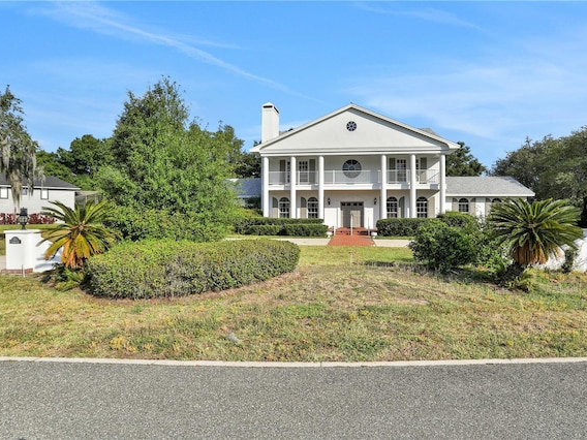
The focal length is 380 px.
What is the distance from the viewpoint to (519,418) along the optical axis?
9.83ft

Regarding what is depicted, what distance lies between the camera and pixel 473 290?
6.99m

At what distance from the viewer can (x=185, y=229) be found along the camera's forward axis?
8.83 metres

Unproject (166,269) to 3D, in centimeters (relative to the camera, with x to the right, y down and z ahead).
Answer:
(-228, 89, 698)

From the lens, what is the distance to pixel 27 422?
123 inches

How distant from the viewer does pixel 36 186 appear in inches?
1346

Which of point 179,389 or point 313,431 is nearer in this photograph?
point 313,431

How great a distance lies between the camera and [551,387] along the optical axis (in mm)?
3524

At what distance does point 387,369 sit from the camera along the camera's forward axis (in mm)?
4004

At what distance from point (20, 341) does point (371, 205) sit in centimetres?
2390

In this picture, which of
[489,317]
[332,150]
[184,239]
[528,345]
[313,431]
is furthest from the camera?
[332,150]

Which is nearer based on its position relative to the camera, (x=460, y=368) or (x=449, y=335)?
(x=460, y=368)

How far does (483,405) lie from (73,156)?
65228 millimetres

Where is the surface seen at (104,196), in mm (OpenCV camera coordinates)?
(-4559, -564, 9417)

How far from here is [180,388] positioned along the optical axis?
364cm

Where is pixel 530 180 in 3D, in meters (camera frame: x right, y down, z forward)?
(26.19, -4.40, 41.12)

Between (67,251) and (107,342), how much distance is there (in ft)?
13.0

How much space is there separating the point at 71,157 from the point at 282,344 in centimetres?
6309

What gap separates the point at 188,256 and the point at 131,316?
1.49m

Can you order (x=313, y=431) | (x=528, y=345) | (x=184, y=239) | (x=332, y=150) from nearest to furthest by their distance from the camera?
(x=313, y=431) → (x=528, y=345) → (x=184, y=239) → (x=332, y=150)

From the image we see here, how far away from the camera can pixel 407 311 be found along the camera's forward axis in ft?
18.7

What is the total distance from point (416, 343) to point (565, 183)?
71.8 ft
